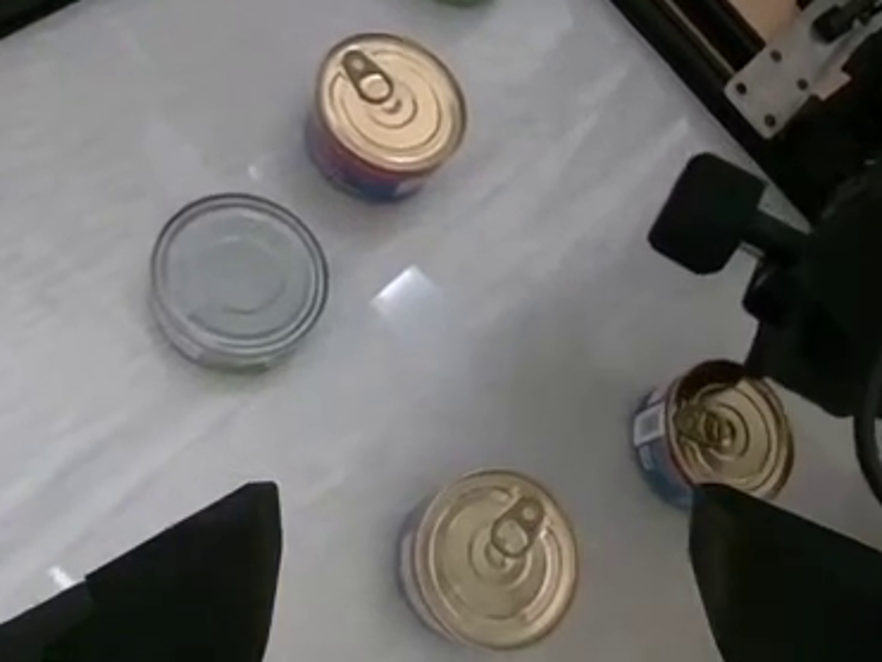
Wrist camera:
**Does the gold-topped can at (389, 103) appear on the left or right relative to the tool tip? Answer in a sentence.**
Compared with the jaws, the gold-topped can at (389, 103) is off to the left.

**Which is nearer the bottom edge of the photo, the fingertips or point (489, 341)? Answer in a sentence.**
The fingertips are nearer the bottom of the photo than point (489, 341).

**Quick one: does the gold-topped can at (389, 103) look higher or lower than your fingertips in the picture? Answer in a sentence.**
The gold-topped can at (389, 103) is higher in the picture.

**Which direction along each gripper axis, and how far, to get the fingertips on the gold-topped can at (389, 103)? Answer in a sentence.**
In the gripper's frame, the offset from the fingertips to the gold-topped can at (389, 103) is 2.2cm to the left, 6.1cm up and 35.7cm forward.

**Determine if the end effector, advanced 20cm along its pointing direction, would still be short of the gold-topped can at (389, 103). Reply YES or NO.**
YES

